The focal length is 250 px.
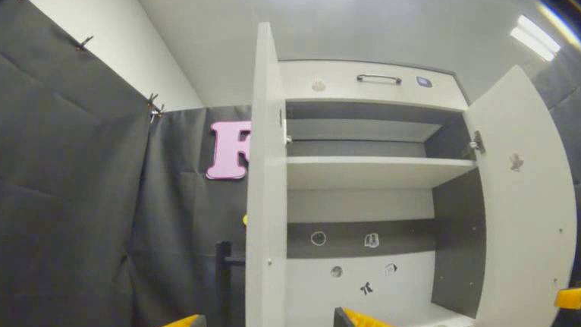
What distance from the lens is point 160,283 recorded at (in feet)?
1.75

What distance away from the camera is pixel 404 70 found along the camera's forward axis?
36.0 centimetres

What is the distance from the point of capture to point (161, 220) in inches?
23.66

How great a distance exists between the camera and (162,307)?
0.51 metres

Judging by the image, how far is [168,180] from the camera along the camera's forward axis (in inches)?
25.37

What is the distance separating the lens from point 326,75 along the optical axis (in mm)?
339

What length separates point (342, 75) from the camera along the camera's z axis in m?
0.34

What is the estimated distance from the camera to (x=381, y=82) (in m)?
0.34

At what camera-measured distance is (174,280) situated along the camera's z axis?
1.782ft
